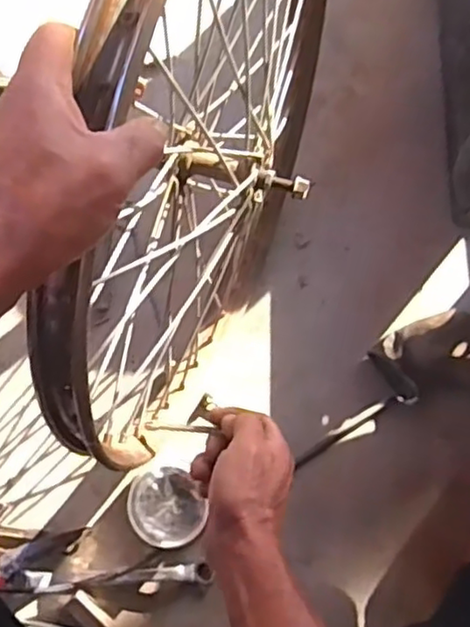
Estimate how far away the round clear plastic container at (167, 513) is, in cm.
66.9
